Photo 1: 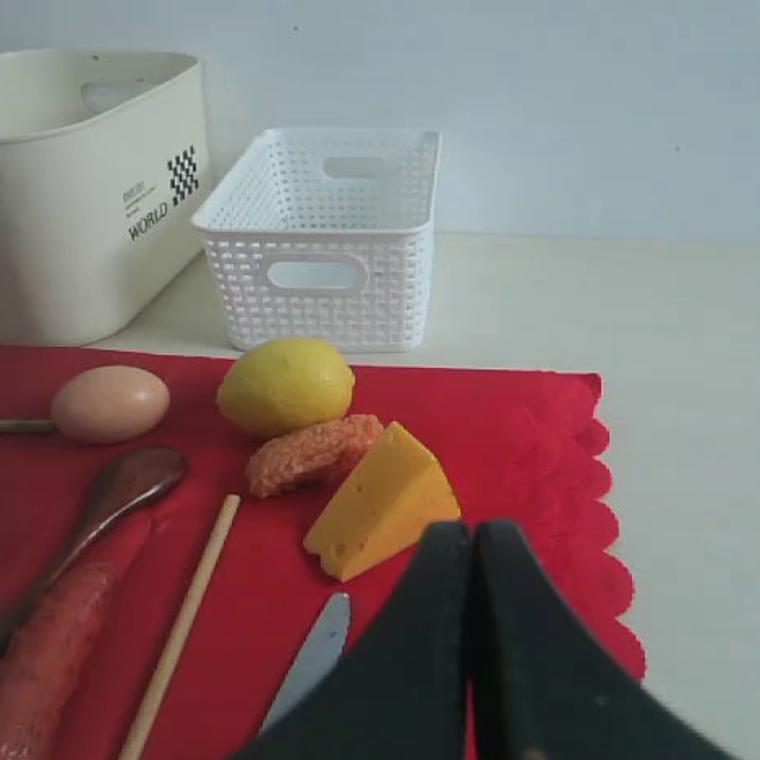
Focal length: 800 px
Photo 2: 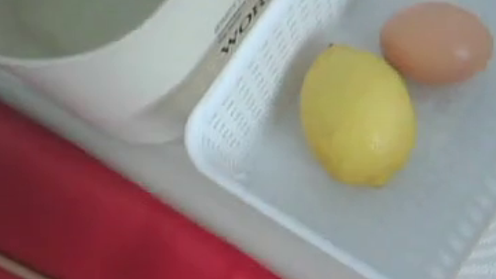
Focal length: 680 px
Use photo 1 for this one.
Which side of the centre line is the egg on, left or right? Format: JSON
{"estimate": "left"}
